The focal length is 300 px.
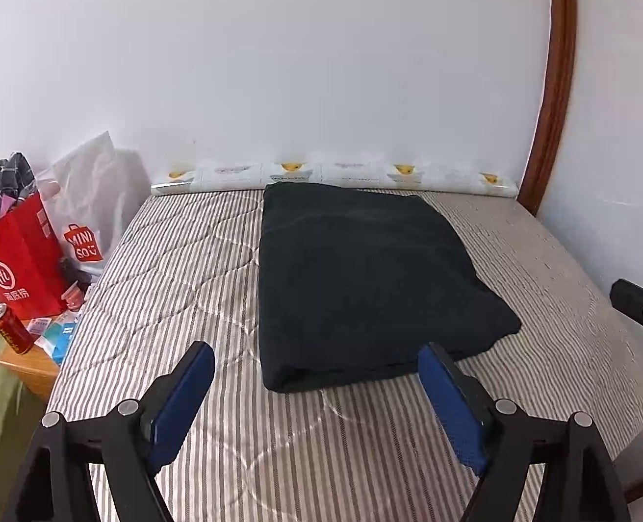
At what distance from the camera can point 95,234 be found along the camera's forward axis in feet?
1.665

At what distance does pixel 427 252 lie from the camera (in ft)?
1.107

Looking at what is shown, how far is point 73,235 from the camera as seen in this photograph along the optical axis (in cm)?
49.6

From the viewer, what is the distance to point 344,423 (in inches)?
9.72

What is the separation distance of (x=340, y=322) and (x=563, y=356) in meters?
0.322

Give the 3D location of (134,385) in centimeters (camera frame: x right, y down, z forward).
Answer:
(-19.9, 13.2, 25.6)

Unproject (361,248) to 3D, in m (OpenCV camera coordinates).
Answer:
(0.047, -0.015, 0.347)

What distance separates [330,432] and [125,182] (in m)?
0.622

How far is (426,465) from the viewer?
0.210m

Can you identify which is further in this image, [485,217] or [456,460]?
[485,217]

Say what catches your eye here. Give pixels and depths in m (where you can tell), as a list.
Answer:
- long patterned pillow (335, 174): 0.610 m
- red shopping bag (22, 261)
- dark folded garment (361, 281): 0.307 m
- striped bed (184, 296): 0.365 m

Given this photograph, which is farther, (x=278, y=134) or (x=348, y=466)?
(x=278, y=134)

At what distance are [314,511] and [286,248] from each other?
0.925ft

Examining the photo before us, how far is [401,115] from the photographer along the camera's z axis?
1.941 ft

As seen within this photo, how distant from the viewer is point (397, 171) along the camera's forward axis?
628 millimetres

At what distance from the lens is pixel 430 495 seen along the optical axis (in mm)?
187

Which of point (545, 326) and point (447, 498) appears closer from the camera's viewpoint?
point (447, 498)

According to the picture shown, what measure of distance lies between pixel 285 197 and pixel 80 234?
1.528 feet
